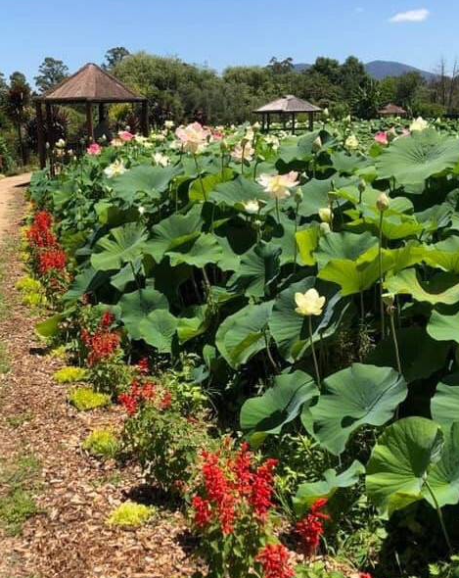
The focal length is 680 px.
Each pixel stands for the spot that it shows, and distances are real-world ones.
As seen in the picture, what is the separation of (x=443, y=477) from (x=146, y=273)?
2852 millimetres

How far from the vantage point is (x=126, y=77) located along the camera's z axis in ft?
143

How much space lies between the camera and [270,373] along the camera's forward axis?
12.3 ft

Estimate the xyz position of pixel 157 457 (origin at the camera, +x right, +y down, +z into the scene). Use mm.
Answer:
(-319, 741, 2994)

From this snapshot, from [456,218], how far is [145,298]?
6.57 ft

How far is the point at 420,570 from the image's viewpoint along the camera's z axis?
7.87 feet

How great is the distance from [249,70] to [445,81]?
25.7 metres

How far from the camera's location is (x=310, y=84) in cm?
6985

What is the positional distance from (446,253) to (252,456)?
125cm

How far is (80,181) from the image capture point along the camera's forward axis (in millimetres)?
8058

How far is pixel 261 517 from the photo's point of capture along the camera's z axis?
221 cm

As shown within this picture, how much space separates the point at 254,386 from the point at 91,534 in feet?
4.21

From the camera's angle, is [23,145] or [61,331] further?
[23,145]

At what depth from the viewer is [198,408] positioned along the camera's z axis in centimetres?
363

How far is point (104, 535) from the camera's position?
9.08ft

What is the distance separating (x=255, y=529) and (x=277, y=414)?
98 cm

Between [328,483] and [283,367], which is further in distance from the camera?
[283,367]

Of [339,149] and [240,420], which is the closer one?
[240,420]

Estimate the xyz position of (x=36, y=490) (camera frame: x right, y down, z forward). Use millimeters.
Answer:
(-890, 928, 3124)

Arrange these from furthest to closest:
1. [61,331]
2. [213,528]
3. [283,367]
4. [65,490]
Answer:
1. [61,331]
2. [283,367]
3. [65,490]
4. [213,528]

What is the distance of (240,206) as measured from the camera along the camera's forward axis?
14.3ft

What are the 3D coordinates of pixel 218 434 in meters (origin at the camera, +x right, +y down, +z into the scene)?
(-0.06, 0.74, 3.46)

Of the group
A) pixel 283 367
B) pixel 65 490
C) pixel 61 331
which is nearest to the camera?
pixel 65 490
